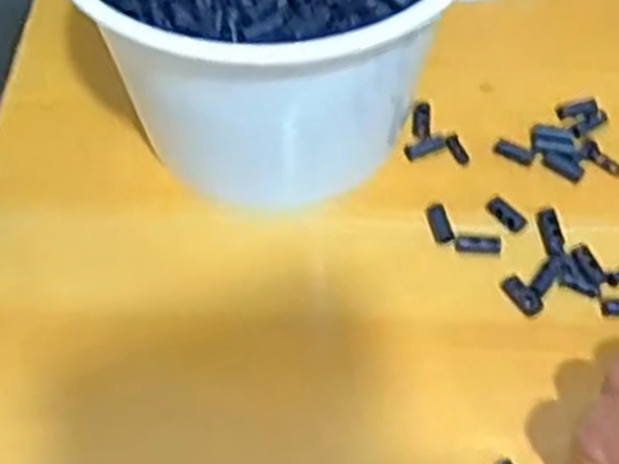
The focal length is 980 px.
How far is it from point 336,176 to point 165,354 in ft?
0.35

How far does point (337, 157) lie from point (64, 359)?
0.14 metres

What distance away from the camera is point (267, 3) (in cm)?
41.8

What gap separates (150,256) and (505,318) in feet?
0.49

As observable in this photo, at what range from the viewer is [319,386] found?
1.247ft

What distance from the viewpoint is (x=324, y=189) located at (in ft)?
1.41

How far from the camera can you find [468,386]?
0.38m

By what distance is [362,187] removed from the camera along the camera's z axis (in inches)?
17.08

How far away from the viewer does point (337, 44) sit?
0.34 m

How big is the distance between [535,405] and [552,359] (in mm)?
22

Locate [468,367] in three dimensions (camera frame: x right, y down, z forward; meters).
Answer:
(0.062, 0.052, 0.383)

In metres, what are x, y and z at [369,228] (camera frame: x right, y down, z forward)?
(0.026, -0.002, 0.422)

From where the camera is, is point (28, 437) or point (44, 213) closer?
point (28, 437)

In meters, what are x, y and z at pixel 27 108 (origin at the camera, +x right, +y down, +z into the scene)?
(-0.132, -0.058, 0.457)

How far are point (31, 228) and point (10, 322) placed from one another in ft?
0.16

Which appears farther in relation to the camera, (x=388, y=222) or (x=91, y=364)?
(x=388, y=222)

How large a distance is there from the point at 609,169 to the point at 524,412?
12.9 centimetres

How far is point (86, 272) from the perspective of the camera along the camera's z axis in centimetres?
40.9

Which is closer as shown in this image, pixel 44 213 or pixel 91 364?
pixel 91 364

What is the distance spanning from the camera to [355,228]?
42.2 centimetres

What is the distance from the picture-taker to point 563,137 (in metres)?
0.45
